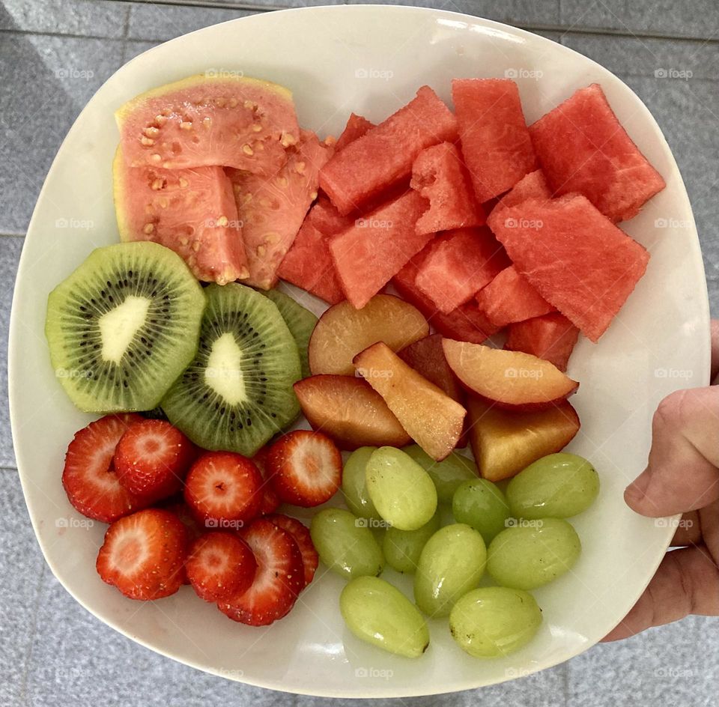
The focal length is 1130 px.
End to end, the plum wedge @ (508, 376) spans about 0.040m.
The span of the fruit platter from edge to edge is 0.226m.
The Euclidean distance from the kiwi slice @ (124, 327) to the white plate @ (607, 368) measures 0.153m.
